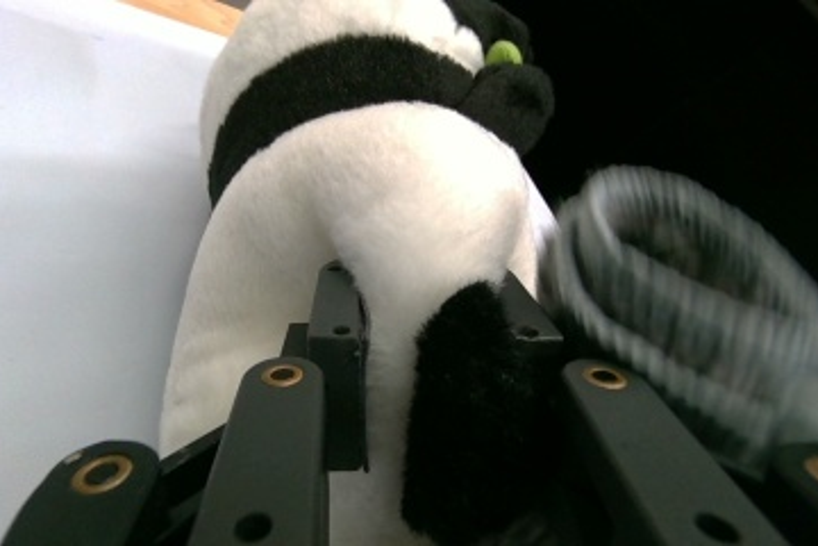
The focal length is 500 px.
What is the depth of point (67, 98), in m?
0.224
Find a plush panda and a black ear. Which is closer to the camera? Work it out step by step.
Plush panda: pixel (378, 103), depth ≈ 12.2 cm
Black ear: pixel (476, 449), depth ≈ 7.8 cm
Comparison: 7.8 < 12.2
Closer to the camera: black ear
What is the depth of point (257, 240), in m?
0.117
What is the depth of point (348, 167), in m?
0.099
